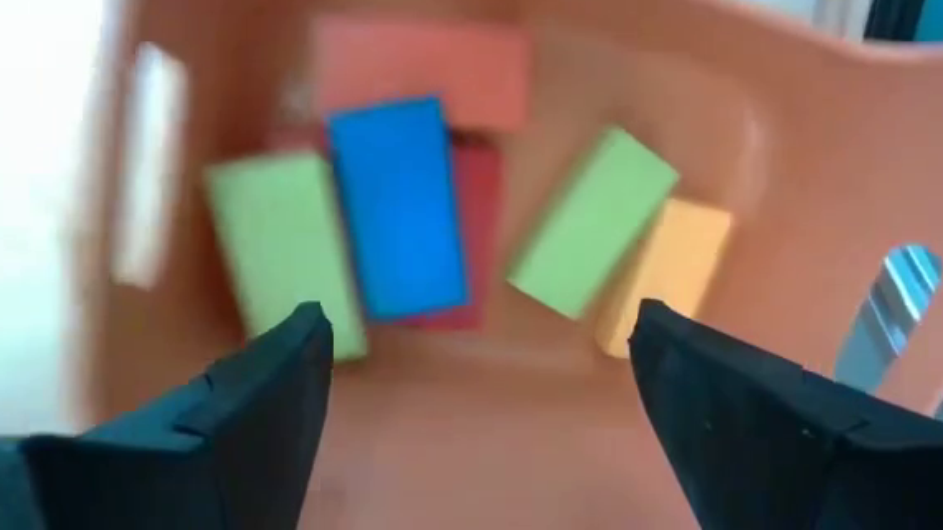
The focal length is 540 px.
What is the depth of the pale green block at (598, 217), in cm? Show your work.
Real span ~ 5.9 cm
Edges: (540, 301), (647, 149)
Span in the image = sqrt((647 - 540)**2 + (301 - 149)**2) = 186 px
Depth = focal length * real span / span in the image = 540 * 5.9 / 186 = 17.1 cm
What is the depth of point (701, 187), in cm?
19.7
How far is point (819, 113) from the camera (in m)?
0.172
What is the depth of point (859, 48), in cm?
14.5
